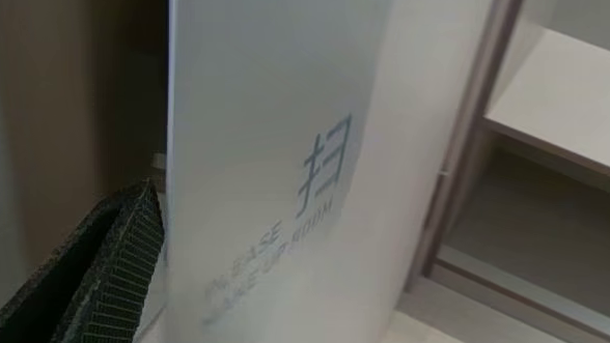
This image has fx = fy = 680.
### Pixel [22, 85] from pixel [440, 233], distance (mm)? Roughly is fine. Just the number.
1180

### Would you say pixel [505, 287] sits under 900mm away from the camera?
No.

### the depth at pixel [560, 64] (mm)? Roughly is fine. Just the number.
1367

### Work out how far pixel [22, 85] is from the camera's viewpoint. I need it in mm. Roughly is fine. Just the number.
136

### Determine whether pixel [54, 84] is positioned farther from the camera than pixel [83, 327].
Yes.

